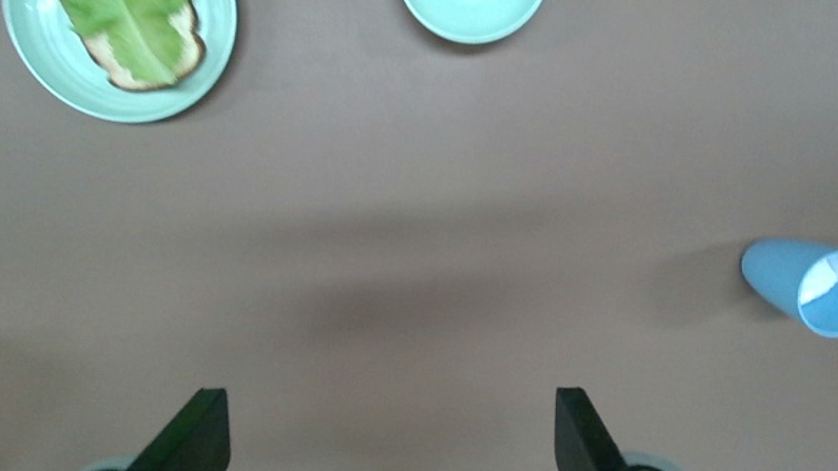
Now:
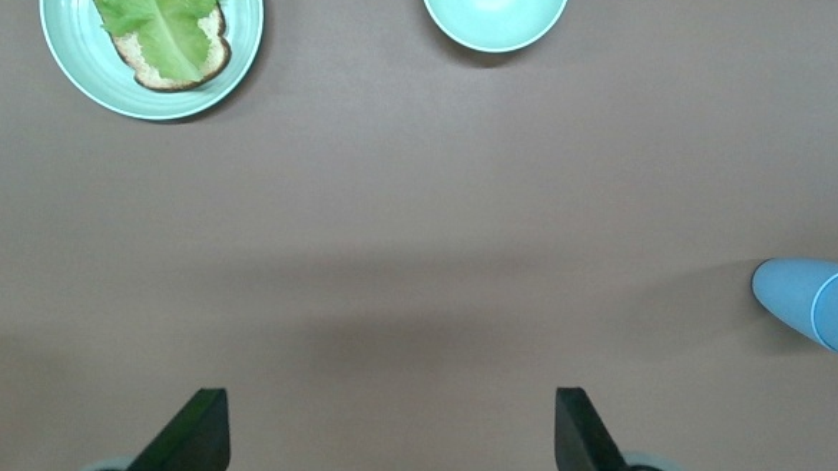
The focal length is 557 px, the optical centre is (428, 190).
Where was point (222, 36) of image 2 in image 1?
[196, 33]
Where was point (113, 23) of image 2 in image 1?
[82, 24]
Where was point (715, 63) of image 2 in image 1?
[702, 43]
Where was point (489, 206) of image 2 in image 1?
[474, 197]
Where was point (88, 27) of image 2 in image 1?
[57, 29]
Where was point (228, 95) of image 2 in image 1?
[206, 93]
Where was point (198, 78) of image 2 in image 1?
[170, 78]
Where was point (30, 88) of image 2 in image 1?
[3, 92]
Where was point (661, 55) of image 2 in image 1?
[646, 36]
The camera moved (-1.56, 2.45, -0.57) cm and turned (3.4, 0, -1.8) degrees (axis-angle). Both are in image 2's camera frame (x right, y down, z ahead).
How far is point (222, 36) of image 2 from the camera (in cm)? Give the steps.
Same point in image 1: (196, 33)
Lens distortion: small
Corrected for the turn = (196, 33) rotated by (-3.4, 0, 1.8) degrees = (204, 61)
Shift in y = 61 - 36 = 25 px
Pixels from centre = 61 - 190 = -129 px
Depth = (focal length * move down - pixels from centre * move ahead) / shift = (557 * 2.45 - (-129) * (-0.57)) / 25 = (1364.65 - 73.53) / 25 = 1291.12 / 25 = 51.6 cm
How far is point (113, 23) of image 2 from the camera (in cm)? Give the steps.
Same point in image 1: (82, 24)
Lens distortion: small
Corrected for the turn = (82, 24) rotated by (-3.4, 0, 1.8) degrees = (92, 49)
Shift in y = 49 - 23 = 26 px
Pixels from centre = 49 - 190 = -141 px
Depth = (focal length * move down - pixels from centre * move ahead) / shift = (557 * 2.45 - (-141) * (-0.57)) / 26 = (1364.65 - 80.37) / 26 = 1284.28 / 26 = 49.4 cm
